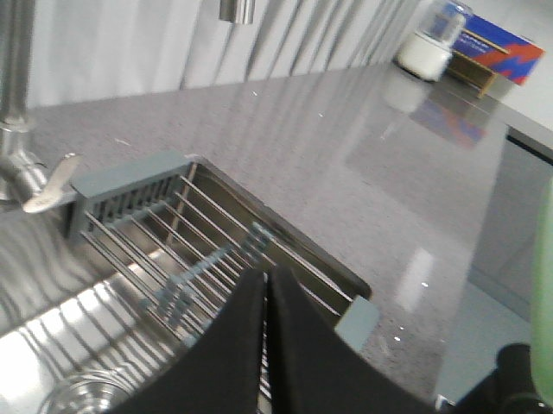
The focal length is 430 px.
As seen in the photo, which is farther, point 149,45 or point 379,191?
point 379,191

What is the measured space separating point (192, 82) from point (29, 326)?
0.538 meters

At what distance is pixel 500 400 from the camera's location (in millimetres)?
469

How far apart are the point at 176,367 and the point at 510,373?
0.536 m

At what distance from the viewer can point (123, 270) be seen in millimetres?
527

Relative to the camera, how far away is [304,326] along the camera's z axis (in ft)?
0.277

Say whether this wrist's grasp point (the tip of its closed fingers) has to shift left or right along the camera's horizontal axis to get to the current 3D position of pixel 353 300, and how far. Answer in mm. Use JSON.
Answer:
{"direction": "right", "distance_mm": 113}

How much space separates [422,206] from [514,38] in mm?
1895

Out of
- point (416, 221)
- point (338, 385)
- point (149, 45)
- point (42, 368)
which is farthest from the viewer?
point (416, 221)

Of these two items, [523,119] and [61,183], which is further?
[523,119]

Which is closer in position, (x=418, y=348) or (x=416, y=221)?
(x=418, y=348)

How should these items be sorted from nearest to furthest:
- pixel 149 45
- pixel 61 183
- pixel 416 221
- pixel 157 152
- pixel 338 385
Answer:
pixel 338 385
pixel 61 183
pixel 157 152
pixel 149 45
pixel 416 221

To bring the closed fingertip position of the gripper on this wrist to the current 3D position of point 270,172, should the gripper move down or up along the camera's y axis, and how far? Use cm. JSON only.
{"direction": "up", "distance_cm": 6.7}

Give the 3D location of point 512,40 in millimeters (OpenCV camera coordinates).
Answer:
(1310, -807, 2250)

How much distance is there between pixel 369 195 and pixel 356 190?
1.09 inches

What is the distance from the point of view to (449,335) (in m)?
0.575

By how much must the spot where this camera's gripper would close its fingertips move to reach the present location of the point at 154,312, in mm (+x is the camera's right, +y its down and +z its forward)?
(-139, 120, 419)

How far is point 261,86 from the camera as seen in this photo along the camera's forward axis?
1066 millimetres

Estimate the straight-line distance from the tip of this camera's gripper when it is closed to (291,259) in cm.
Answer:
49.6

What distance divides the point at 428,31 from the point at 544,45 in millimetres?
769

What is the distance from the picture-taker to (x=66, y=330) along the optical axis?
554 mm

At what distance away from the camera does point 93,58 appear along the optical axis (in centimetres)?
64.5

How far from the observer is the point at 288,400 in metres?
0.063

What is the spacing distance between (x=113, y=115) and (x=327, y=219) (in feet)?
1.254

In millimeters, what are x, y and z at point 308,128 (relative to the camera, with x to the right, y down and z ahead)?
(99, -147, 969)

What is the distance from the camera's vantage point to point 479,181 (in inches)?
45.30

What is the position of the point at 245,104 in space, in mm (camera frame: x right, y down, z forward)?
(-41, -194, 933)
